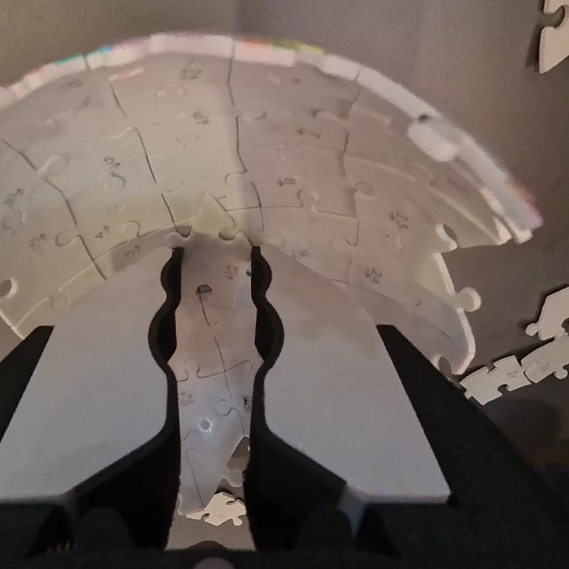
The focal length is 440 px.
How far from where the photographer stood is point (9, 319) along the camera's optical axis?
0.107 m

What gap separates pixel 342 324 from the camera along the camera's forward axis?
9.8 cm

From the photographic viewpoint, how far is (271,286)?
0.107 meters

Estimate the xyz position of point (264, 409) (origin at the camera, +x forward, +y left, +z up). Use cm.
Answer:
(7.5, 0.4, -2.1)

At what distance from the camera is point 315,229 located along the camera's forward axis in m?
0.127

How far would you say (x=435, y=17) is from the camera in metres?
0.127

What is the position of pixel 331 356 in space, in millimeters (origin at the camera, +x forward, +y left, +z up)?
(89, -8, -14)

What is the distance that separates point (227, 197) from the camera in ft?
0.404

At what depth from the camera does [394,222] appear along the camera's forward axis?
0.355ft

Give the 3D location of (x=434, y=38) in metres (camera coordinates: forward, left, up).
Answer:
(0.130, -0.040, 0.069)

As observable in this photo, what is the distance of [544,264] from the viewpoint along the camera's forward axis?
19.6 centimetres

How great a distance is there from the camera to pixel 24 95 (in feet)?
0.187
